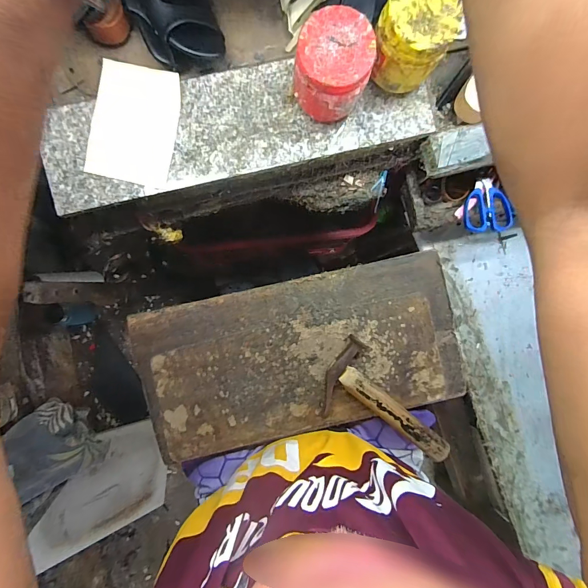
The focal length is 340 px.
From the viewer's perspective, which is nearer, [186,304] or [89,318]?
[186,304]

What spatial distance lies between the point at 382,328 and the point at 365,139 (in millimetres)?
296

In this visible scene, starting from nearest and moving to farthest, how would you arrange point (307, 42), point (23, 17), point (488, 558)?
point (23, 17), point (488, 558), point (307, 42)

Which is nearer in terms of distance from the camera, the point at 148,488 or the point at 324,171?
the point at 324,171

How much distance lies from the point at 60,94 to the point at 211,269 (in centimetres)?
53.9

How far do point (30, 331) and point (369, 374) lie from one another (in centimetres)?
87.2

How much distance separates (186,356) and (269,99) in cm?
41.1

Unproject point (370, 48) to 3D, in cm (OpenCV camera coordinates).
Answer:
(9.2, -29.4, 40.5)

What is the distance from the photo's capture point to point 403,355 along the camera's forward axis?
1.827ft

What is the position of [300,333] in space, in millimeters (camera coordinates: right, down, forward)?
(11, 63, 548)

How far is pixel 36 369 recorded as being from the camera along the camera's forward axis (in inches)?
35.18

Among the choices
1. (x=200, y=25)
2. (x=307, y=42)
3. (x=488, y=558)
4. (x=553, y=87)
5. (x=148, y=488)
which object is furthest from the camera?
(x=148, y=488)

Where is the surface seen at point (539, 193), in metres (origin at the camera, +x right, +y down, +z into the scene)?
(0.141, -0.058, 0.195)

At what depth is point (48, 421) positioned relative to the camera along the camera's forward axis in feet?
1.95

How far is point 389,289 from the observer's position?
55.3 cm

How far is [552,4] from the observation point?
0.514 feet

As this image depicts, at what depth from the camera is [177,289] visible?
1146 mm

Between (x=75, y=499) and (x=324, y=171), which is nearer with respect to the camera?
(x=324, y=171)

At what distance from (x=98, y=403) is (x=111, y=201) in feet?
2.75

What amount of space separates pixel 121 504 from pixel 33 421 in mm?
553

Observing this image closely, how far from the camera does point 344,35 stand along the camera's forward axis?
404 millimetres

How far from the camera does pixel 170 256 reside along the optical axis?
1119 millimetres

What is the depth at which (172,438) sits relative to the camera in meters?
0.54
